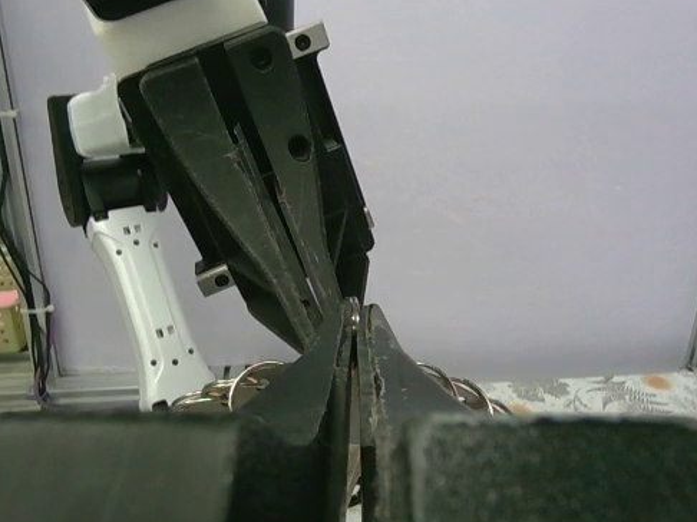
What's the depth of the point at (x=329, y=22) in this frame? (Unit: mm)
approximately 694 mm

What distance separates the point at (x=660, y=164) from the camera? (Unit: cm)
approximately 79.8 cm

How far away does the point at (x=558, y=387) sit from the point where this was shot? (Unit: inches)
approximately 31.6 in

